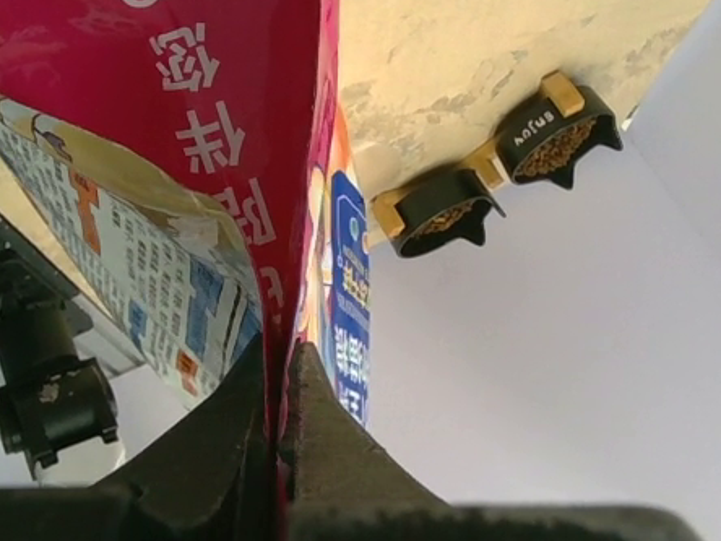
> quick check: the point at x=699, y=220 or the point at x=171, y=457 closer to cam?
point at x=171, y=457
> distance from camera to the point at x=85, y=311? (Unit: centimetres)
67.3
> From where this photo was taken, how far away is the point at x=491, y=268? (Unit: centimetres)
94.4
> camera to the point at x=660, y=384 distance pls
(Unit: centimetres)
90.3
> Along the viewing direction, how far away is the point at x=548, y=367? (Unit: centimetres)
90.4
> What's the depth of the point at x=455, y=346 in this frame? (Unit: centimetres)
90.6
